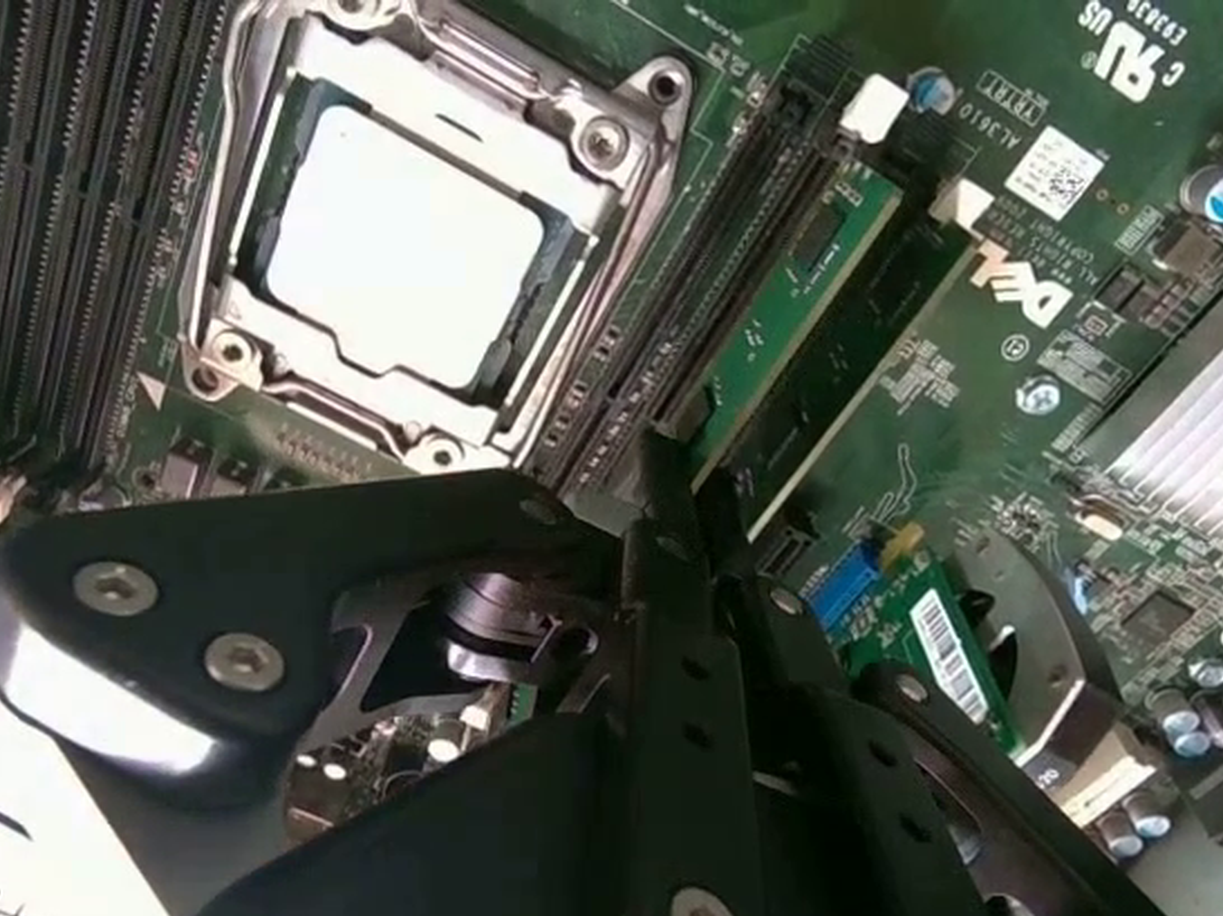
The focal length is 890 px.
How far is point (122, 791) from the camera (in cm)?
7.0
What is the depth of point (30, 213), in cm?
16.7
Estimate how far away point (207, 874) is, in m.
0.068
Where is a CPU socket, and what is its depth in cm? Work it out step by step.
Location: (433, 213)
Edges: (211, 181), (624, 284)
Span in the image = sqrt((624 - 211)^2 + (284 - 181)^2) = 426 px
Real span ≈ 7.8 cm
Depth = focal length * real span / span in the image = 890 * 7.8 / 426 = 16.3 cm
